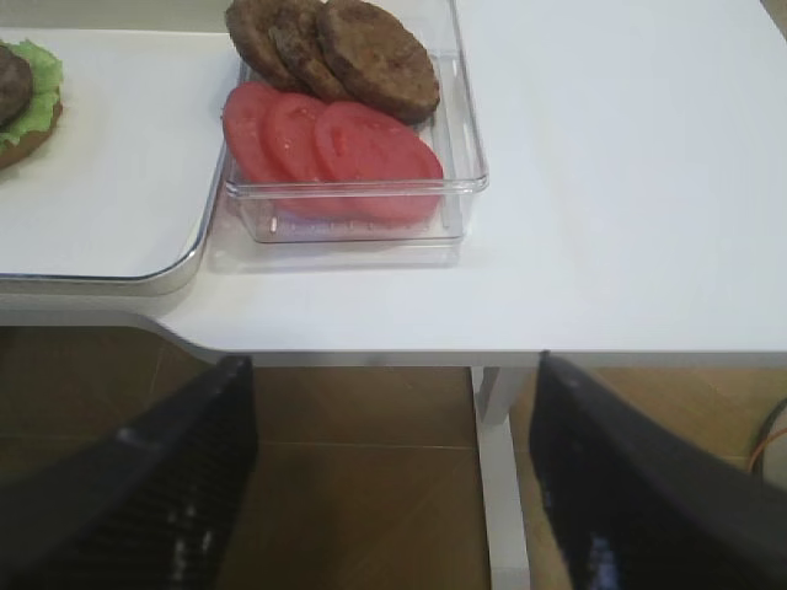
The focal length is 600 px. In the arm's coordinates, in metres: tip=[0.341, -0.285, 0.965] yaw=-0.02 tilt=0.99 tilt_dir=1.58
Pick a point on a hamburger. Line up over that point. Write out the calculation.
Hamburger: pixel (31, 73)
Going straight down, the gripper lands at: (408, 548)
Error right in the image ≈ -0.229 m
Error up in the image ≈ 0.265 m
Image right, in the arm's axes = (cos(yaw), sin(yaw)) = (cos(-0.02), sin(-0.02)) = (1.000, -0.020)
Image up, in the arm's axes = (-sin(yaw), cos(yaw)) = (0.020, 1.000)
Move = error right · image right + error up · image up = -0.229 · (1.000, -0.020) + 0.265 · (0.020, 1.000) = (-0.224, 0.270) m
New position = tip + move = (0.341, -0.285) + (-0.224, 0.270) = (0.117, -0.015) m
Length of the move = √((-0.224)² + 0.270²) = 0.351 m
Lined up before the move (within 0.02 m)? 0.351 ≥ 0.02, so no
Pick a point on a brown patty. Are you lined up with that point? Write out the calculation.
Brown patty: pixel (375, 55)
Going straight down, the gripper lands at: (408, 548)
Error right in the image ≈ -0.018 m
Error up in the image ≈ 0.276 m
Image right, in the arm's axes = (cos(yaw), sin(yaw)) = (cos(-0.02), sin(-0.02)) = (1.000, -0.020)
Image up, in the arm's axes = (-sin(yaw), cos(yaw)) = (0.020, 1.000)
Move = error right · image right + error up · image up = -0.018 · (1.000, -0.020) + 0.276 · (0.020, 1.000) = (-0.012, 0.276) m
New position = tip + move = (0.341, -0.285) + (-0.012, 0.276) = (0.329, -0.009) m
Length of the move = √((-0.012)² + 0.276²) = 0.276 m
Lined up (within 0.02 m)? 0.276 ≥ 0.02, so no
